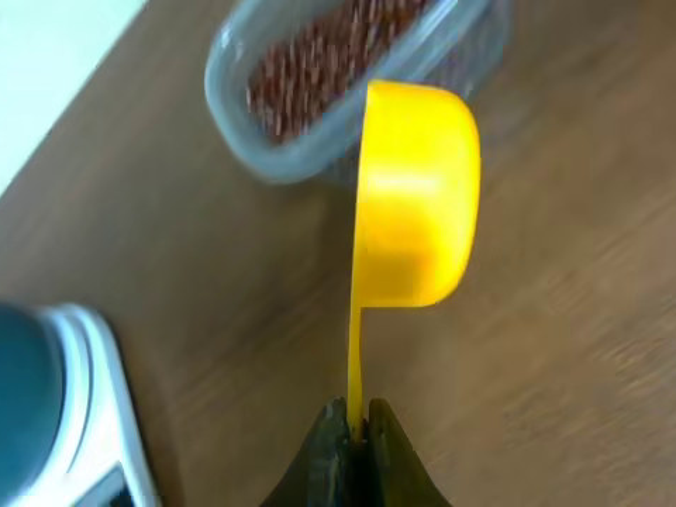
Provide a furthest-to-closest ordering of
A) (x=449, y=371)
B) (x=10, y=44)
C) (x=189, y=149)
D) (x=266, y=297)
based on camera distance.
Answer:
(x=10, y=44) > (x=189, y=149) > (x=266, y=297) > (x=449, y=371)

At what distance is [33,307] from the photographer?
1.527ft

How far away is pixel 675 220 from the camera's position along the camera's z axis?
17.8 centimetres

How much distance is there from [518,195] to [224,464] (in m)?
0.230

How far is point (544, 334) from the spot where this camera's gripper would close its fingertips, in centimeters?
13.3

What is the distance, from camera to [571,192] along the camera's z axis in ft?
0.669

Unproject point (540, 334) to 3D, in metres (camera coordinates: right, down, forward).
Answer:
(0.090, 0.036, 0.197)

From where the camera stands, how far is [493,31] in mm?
214

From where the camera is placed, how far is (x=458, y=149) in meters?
0.108

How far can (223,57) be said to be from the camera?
10.05 inches

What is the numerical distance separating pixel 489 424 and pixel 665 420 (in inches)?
2.67

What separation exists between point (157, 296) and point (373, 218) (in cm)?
29.2

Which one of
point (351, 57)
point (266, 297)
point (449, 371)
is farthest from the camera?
point (266, 297)

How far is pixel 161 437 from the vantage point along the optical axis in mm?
317

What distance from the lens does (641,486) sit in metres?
0.165

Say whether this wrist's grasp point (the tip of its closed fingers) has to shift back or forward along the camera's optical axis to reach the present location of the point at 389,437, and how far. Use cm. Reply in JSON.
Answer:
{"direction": "back", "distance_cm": 2.2}

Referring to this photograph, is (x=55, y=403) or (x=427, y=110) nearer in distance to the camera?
(x=427, y=110)

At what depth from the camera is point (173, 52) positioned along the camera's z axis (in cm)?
43.6

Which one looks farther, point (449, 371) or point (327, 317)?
point (327, 317)

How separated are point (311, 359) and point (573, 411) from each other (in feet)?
0.451

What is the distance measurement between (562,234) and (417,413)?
0.356 ft

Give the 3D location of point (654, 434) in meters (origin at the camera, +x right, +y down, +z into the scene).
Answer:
(0.120, 0.069, 0.166)

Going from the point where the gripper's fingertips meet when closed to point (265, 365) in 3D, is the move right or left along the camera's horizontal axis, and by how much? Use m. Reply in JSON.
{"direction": "left", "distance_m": 0.049}

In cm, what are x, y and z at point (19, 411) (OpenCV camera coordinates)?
(-19.4, 9.7, 28.8)

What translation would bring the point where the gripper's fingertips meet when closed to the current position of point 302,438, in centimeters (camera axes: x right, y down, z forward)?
(-2.5, 6.7, 15.9)

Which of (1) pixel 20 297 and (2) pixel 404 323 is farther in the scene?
(1) pixel 20 297

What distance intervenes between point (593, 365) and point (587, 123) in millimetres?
111
